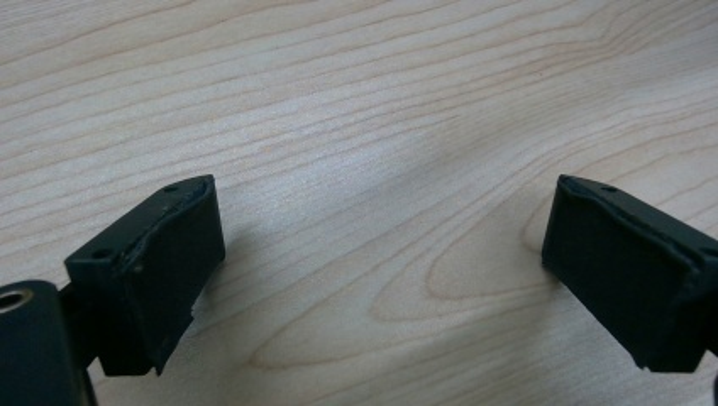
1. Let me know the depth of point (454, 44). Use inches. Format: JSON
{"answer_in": 5.2}
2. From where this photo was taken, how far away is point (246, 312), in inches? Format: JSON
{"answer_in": 3.7}
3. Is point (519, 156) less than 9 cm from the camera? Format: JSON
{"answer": false}
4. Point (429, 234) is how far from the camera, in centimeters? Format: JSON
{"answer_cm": 10.3}
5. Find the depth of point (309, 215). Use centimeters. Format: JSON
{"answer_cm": 10.5}
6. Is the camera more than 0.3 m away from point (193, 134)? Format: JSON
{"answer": false}
